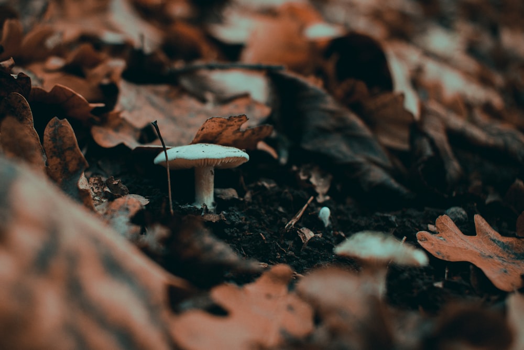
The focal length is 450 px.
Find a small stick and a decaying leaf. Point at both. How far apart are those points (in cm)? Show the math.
Small stick: at (166, 167), depth ≈ 16.9 cm
Decaying leaf: at (169, 114), depth ≈ 21.6 cm
Difference across the image ≈ 2.8 cm
Depth difference = 21.6 − 16.9 = 4.7 cm
Straight-line distance = √(difference across the image² + depth difference²) = √(2.8² + 4.7²) = 5.5 cm
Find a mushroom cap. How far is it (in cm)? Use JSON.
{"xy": [202, 157], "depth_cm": 16.4}
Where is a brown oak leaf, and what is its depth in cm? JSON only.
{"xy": [66, 160], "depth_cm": 15.2}
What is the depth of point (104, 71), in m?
0.214
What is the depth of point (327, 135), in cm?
21.7
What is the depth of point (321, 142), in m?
0.216
